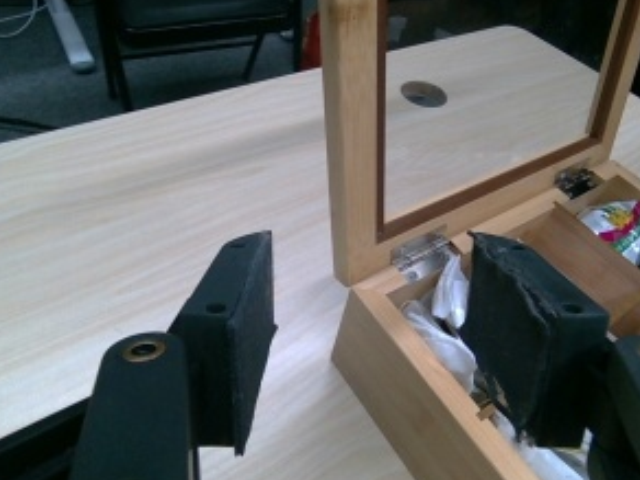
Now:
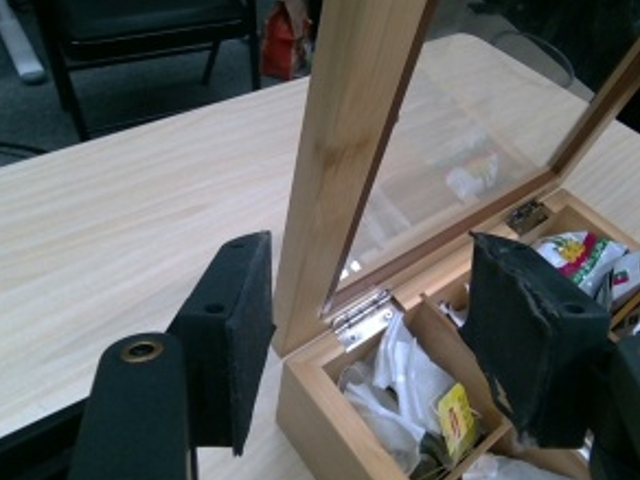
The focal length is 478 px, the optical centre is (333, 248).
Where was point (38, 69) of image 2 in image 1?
[88, 59]
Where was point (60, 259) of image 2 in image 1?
[132, 206]
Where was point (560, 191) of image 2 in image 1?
[609, 162]
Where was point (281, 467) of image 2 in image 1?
[336, 400]
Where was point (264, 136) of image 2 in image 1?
[318, 110]
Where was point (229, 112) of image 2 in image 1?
[285, 87]
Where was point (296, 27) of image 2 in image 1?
hidden
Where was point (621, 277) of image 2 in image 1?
out of view
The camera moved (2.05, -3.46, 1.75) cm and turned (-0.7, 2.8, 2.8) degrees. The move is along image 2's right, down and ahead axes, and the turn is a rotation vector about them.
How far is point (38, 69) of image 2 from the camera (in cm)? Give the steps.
Match in image 1: (88, 59)
Lens distortion: small
Without the rotation = (88, 59) rotated by (0.7, -2.8, -2.8) degrees = (47, 60)
Disparity in x = 47 - 38 = 9 px, too small to triangulate
Depth by eye ≈ 144.2 cm
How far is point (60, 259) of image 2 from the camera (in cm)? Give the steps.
Match in image 1: (132, 206)
Lens distortion: small
Without the rotation = (132, 206) rotated by (0.7, -2.8, -2.8) degrees = (102, 210)
Disparity in y = 210 - 259 = -49 px
Pixels from centre = 210 - 248 = -38 px
Depth = (focal length · move down - pixels from centre · move ahead) / disparity = (478 · (-3.46) - (-38) · 1.75) / (-49) = (-1653.88 - (-66.5)) / (-49) = -1587.38 / (-49) = 32.4 cm
